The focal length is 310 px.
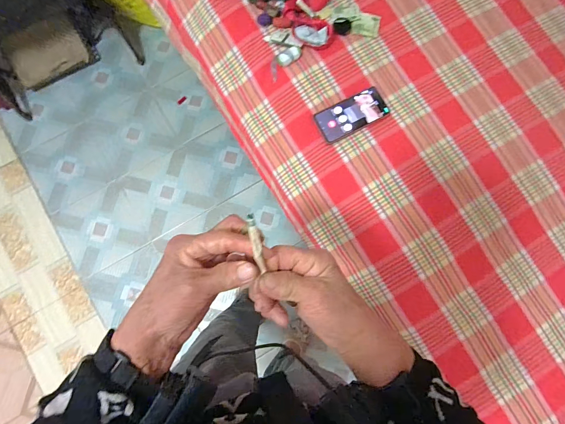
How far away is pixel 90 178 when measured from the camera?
4.415 feet

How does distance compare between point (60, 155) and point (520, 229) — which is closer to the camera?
point (520, 229)

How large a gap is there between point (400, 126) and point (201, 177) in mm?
894

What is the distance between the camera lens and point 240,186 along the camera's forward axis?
4.378 feet

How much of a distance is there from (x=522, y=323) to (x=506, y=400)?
160 millimetres

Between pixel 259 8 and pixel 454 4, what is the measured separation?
0.475m

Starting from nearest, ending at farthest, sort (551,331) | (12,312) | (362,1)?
(551,331), (362,1), (12,312)

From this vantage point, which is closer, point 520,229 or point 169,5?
point 520,229

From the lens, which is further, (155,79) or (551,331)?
(155,79)

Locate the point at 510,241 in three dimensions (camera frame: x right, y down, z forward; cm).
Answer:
(50.5, 6.6, 69.6)

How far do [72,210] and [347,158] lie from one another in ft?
3.915

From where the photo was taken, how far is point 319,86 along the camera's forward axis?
72.0cm

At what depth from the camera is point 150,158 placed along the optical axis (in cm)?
137.1

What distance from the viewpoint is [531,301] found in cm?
68.5

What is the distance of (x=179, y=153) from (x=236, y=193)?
0.312 m

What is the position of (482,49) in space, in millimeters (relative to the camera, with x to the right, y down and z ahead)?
(488, -397, 767)

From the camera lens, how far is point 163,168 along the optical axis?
53.72 inches

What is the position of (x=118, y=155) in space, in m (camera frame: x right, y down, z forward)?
(-0.714, -0.245, 1.374)

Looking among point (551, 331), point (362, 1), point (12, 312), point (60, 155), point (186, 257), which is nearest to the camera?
point (186, 257)

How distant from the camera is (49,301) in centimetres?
125.6

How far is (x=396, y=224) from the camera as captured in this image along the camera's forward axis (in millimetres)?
670

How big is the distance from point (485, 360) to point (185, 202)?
3.725ft

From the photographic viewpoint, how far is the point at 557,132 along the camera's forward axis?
0.738 meters
